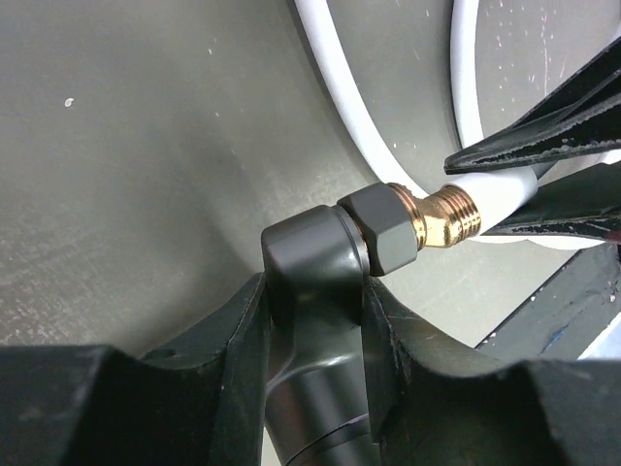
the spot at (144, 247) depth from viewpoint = 0.178 meters
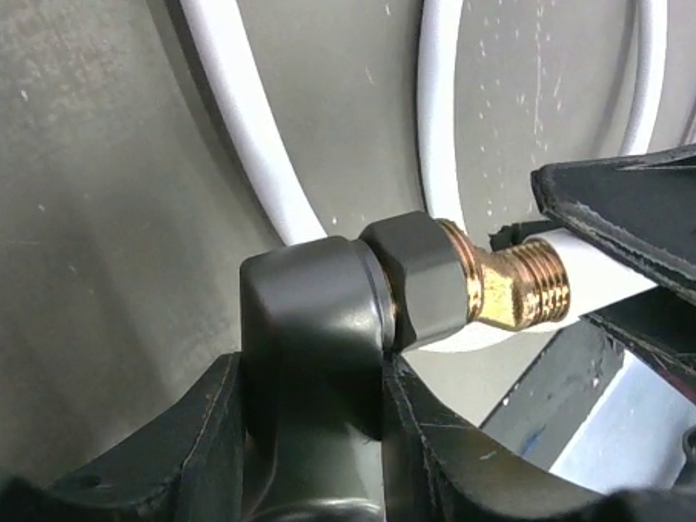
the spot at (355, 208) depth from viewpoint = 0.238 meters
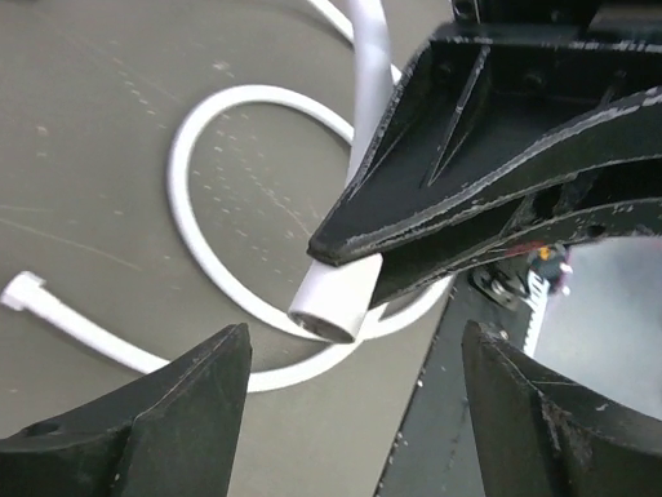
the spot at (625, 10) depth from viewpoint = 0.145 meters
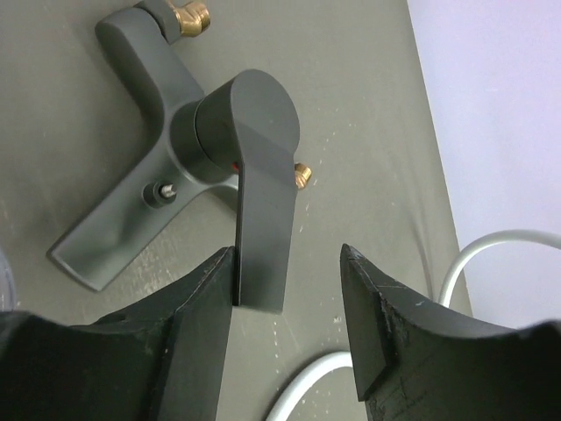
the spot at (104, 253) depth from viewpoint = 0.174 meters
